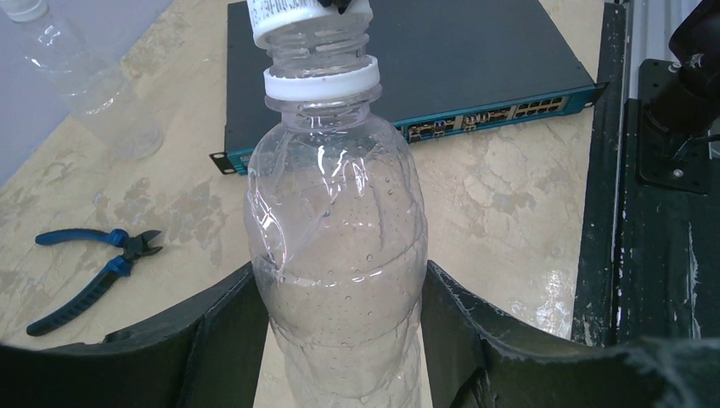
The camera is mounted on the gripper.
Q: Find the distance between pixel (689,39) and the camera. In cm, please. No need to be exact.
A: The depth is 35 centimeters.
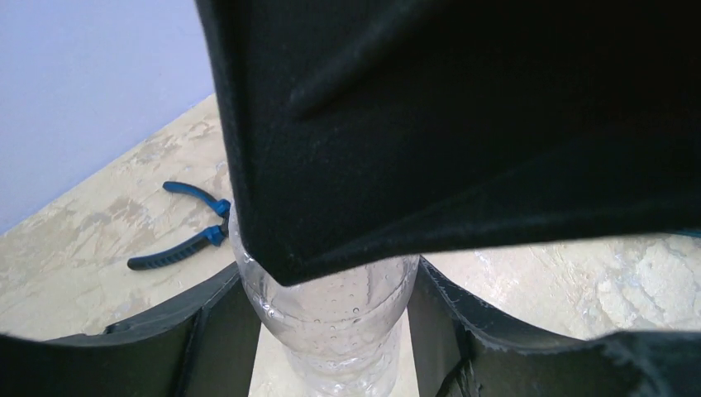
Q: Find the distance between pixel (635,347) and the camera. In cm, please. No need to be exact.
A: The depth is 3 centimeters.
